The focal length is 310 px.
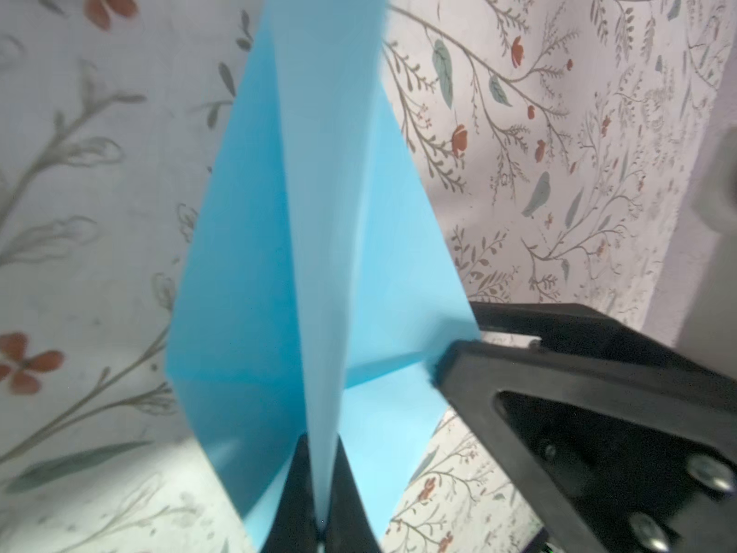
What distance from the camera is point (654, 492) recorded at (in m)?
0.098

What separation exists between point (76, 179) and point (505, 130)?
0.175 meters

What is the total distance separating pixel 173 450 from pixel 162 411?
1.4cm

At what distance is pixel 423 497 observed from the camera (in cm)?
20.0

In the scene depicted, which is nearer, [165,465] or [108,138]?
[108,138]

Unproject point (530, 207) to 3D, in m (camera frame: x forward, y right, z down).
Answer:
(0.203, 0.095, -0.039)

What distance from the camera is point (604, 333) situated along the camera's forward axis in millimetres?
137

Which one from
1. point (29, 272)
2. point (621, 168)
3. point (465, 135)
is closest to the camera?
point (29, 272)

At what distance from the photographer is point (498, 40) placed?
0.476 feet

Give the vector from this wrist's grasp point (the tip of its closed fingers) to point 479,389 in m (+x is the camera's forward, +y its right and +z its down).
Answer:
(0.002, 0.047, -0.020)

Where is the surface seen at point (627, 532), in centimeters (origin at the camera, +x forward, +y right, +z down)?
(9.9, 7.1, 6.6)

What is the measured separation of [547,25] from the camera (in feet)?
0.553

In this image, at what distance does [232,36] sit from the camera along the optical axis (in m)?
0.073

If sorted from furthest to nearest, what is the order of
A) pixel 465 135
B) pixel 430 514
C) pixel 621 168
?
pixel 621 168, pixel 430 514, pixel 465 135

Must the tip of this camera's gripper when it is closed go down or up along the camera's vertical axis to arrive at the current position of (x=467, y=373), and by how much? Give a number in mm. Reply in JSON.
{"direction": "up", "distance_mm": 24}

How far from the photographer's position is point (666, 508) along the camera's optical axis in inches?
3.81

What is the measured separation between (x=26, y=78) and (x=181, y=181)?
3.2cm

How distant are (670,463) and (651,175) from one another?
365 mm

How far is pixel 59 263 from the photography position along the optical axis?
0.192 ft

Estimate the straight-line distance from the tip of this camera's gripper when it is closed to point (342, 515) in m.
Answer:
0.033

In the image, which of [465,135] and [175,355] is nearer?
[175,355]

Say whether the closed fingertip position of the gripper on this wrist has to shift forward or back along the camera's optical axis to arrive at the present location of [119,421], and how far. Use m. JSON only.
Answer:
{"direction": "back", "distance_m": 0.019}

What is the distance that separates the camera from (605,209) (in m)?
0.297

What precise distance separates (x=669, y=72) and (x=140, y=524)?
1.537ft

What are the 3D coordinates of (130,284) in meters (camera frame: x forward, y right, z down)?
(0.069, -0.059, 0.002)

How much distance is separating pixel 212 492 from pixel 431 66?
0.535ft

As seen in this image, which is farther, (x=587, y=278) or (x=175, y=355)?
(x=587, y=278)
